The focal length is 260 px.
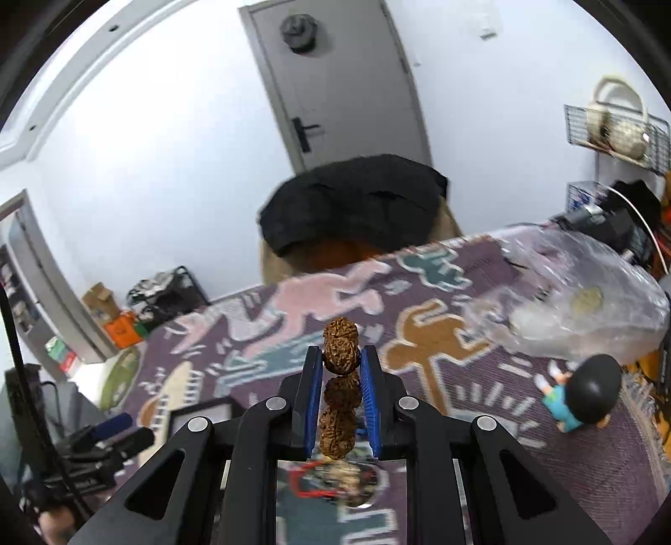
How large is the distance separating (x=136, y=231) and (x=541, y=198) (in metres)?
2.451

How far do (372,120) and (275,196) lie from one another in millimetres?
1102

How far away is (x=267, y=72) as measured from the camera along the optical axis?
1.091 metres

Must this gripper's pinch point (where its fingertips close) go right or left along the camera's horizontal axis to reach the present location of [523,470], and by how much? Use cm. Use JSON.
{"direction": "right", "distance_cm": 4.9}

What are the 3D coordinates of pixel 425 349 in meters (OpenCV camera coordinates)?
(0.109, 0.078, 0.311)

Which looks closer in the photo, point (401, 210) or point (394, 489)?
point (394, 489)

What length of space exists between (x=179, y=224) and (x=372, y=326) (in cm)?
176.3

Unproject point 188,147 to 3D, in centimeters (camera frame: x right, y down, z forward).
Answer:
(-98.3, -91.4, 128.4)

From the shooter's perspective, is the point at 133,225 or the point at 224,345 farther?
the point at 133,225

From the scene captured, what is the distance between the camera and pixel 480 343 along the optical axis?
28.9 cm

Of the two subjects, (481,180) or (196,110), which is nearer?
(481,180)

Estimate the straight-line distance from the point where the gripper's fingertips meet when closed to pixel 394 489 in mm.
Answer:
171

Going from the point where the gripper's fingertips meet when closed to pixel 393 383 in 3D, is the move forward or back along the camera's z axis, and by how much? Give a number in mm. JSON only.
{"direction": "back", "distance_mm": 34}

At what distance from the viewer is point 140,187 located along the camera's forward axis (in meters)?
1.344

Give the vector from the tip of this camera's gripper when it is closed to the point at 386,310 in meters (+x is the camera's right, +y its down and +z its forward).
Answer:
(0.070, -0.002, 0.259)

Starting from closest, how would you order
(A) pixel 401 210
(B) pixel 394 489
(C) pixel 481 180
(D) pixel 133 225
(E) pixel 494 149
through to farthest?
(B) pixel 394 489 → (A) pixel 401 210 → (E) pixel 494 149 → (C) pixel 481 180 → (D) pixel 133 225

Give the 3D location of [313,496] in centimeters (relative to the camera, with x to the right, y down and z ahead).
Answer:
(-2.5, 19.8, 18.6)

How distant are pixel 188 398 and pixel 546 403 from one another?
0.492 meters

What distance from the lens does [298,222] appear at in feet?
1.999

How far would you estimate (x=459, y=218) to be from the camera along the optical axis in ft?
4.698

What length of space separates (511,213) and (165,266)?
227.7cm

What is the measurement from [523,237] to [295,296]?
15.18 inches

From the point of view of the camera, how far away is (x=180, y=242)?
1.636 meters

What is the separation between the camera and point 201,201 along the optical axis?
4.940 ft

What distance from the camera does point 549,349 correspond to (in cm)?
19.0

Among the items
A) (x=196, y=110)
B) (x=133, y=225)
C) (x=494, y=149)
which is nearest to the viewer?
(x=494, y=149)

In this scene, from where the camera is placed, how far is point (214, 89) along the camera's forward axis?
3.609ft
